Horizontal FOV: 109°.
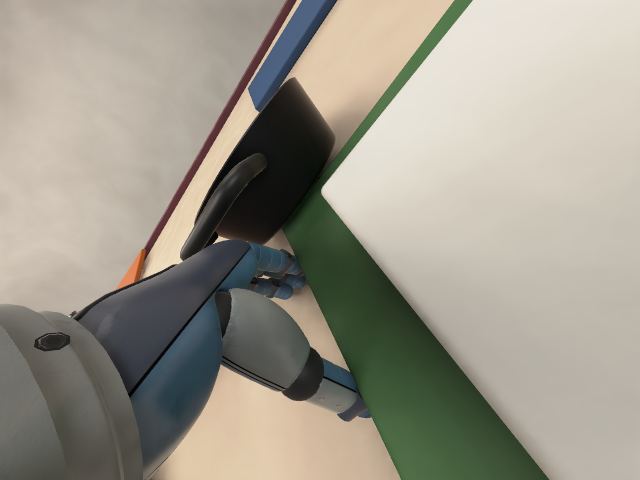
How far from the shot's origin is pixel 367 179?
9.2 cm

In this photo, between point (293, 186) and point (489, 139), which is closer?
point (489, 139)

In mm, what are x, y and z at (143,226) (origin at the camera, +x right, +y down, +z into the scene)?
(-1603, -123, 2071)

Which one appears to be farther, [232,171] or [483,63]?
[232,171]

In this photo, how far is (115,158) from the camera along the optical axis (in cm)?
175.4

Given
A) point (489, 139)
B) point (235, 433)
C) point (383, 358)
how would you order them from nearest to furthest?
1. point (489, 139)
2. point (383, 358)
3. point (235, 433)

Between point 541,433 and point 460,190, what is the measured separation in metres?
0.05

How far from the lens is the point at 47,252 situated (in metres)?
1.88

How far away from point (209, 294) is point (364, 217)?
0.06 m

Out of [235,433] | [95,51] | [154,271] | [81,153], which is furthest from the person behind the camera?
[81,153]

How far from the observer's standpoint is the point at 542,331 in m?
0.04

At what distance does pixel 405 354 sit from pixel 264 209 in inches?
4.86

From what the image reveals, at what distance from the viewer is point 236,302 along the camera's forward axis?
75mm

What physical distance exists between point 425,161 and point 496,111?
21 millimetres

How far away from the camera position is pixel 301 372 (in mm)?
81

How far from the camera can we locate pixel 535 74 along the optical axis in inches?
2.39

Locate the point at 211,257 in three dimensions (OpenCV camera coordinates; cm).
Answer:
(-4.2, 0.7, 8.9)

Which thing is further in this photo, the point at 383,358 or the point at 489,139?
the point at 383,358

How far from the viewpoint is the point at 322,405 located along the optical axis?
0.291 ft

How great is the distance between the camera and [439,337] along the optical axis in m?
0.05

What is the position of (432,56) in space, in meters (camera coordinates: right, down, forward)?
(0.046, -0.075, 0.093)

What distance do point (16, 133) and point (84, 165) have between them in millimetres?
341

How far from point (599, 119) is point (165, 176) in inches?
94.42
